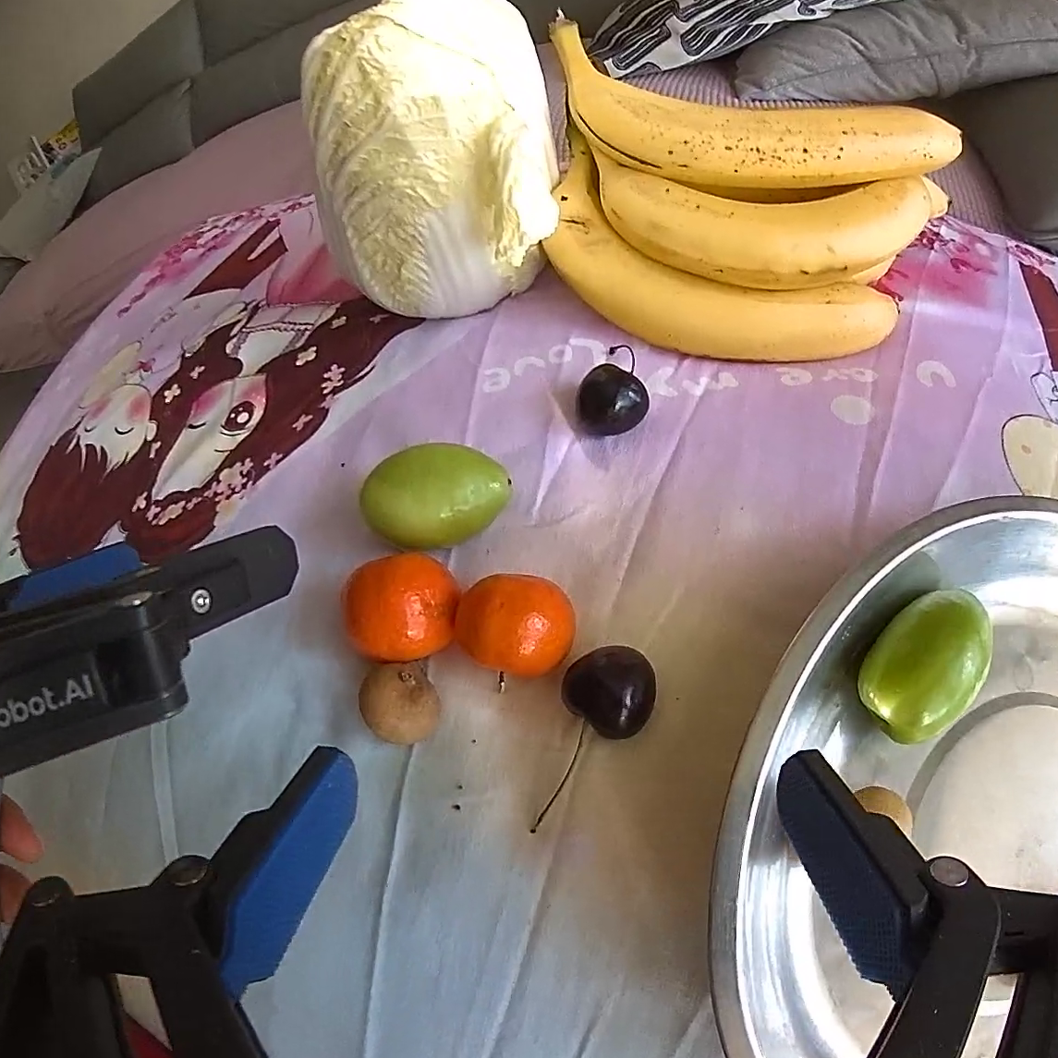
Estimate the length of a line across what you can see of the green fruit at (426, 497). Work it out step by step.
Real size ≈ 5.5 cm
Opposite edges: (358, 497), (511, 497)
Size in the image = 511 − 358 = 153 px
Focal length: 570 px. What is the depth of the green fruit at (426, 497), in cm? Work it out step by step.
Distance = focal length × real size / size in the image = 570 × 5.5 / 153 = 20.5 cm
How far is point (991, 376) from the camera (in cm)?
20.2
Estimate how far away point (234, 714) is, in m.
0.194
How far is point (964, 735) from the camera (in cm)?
15.2
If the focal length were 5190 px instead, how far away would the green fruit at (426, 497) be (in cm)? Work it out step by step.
Distance = focal length × real size / size in the image = 5190 × 5.5 / 153 = 186.6 cm
